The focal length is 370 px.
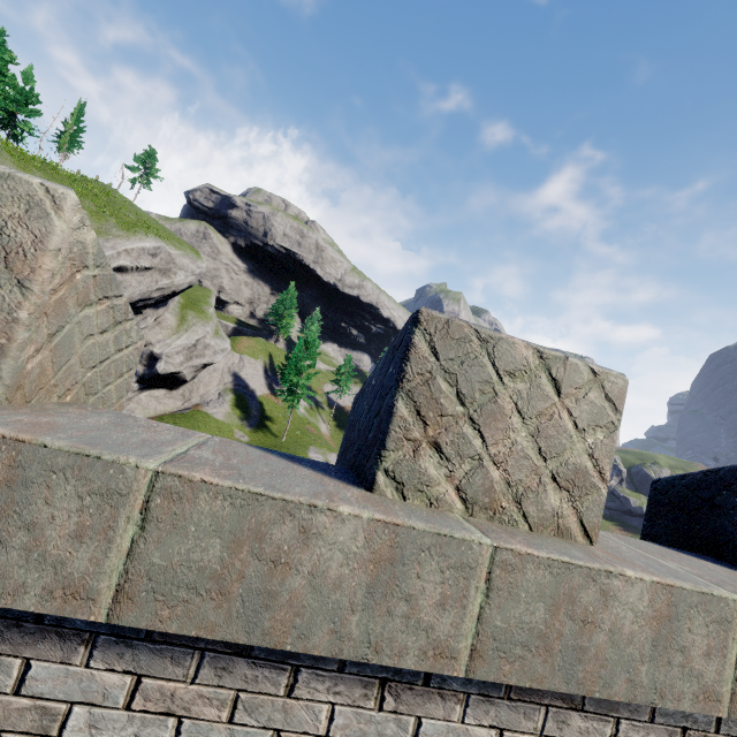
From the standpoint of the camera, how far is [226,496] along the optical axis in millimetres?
1339

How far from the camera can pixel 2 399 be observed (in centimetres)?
156

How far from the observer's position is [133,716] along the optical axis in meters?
1.35

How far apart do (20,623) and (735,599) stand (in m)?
3.02

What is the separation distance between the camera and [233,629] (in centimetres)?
132

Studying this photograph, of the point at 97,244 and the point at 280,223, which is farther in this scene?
the point at 280,223

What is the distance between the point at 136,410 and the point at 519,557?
50.0m

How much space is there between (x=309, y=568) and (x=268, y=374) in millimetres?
63353

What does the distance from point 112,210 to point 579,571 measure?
145 feet

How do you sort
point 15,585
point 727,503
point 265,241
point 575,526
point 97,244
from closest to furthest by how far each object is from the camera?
point 15,585
point 97,244
point 575,526
point 727,503
point 265,241

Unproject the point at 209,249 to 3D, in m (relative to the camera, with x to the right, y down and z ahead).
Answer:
(-29.24, -21.85, 67.56)

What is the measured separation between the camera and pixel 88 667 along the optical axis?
4.37 feet

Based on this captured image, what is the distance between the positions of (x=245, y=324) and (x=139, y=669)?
2996 inches

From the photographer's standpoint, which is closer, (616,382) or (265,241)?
(616,382)

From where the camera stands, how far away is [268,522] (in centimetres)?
136

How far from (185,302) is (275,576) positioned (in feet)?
182

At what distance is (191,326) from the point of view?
45.6m

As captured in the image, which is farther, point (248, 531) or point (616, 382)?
point (616, 382)

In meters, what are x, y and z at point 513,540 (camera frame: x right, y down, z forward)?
(0.65, 0.77, 1.65)

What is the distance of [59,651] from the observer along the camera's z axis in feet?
4.33

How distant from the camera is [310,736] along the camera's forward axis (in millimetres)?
1445

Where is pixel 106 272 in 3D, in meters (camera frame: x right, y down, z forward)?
(-1.43, -0.53, 2.02)

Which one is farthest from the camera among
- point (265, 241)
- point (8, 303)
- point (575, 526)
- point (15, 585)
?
point (265, 241)
